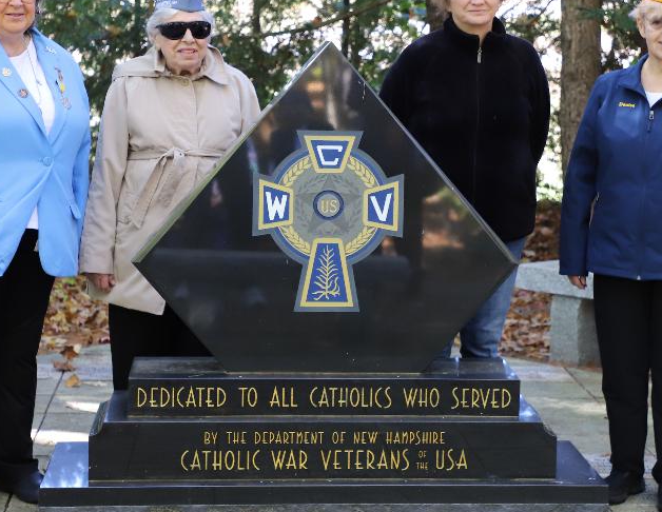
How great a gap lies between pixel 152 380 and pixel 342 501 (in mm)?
730

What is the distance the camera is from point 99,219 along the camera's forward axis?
436 centimetres

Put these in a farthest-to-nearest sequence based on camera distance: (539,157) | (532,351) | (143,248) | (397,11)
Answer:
(397,11), (532,351), (539,157), (143,248)

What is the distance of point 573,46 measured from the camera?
791 centimetres

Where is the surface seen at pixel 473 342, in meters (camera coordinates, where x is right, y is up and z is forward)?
(0.55, -0.33, 4.65)

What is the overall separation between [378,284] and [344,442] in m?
0.53

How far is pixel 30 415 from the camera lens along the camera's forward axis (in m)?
4.48

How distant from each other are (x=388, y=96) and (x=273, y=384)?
123 centimetres

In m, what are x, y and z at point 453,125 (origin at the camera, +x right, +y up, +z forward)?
(0.44, 0.47, 4.34)

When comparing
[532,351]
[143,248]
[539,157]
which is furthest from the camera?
[532,351]

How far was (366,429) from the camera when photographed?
3954mm

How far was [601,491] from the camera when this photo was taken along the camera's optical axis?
13.0 ft

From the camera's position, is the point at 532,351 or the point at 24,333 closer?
the point at 24,333

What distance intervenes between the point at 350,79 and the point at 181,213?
70 centimetres

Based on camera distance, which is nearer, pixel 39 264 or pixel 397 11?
pixel 39 264

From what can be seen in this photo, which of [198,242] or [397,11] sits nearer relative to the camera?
[198,242]

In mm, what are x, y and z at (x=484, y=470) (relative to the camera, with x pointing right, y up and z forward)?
(506, -707, 3998)

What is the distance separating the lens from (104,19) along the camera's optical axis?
920 centimetres

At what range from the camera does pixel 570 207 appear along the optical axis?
14.9 ft

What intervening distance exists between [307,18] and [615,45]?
9.90 feet

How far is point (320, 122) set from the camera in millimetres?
3932

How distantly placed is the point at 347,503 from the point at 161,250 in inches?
40.1

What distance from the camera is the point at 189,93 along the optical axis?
4.34 m
